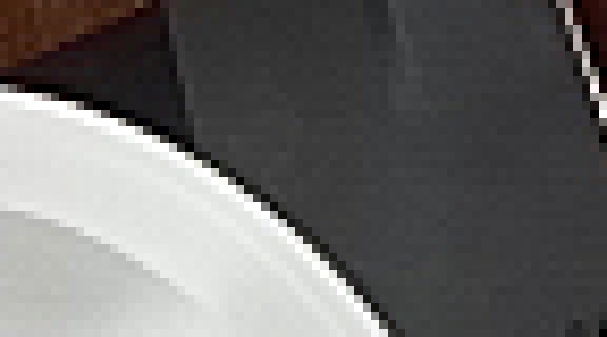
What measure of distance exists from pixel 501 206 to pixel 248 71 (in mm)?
168

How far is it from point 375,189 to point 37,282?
11.33 inches

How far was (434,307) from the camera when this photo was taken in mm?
402

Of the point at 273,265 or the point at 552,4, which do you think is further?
the point at 552,4

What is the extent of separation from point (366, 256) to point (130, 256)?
10.99 inches

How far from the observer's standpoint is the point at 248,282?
14.5 centimetres

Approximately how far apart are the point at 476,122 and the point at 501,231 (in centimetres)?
6.1

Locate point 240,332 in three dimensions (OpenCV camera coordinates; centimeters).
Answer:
(-1.2, 3.2, 14.6)

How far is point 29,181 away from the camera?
14.9cm

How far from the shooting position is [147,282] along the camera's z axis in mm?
154

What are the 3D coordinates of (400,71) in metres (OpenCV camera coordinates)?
(0.053, -0.053, 0.434)

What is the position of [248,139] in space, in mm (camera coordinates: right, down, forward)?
(-33, -17, 456)

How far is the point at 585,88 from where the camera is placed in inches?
16.09

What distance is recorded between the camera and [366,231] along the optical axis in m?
0.423

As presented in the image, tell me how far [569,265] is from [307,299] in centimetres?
28.1

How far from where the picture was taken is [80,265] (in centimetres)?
15.4

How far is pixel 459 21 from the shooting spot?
42.7 centimetres

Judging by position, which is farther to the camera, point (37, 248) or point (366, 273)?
point (366, 273)

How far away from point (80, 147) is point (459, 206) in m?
0.295

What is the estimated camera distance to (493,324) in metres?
0.392
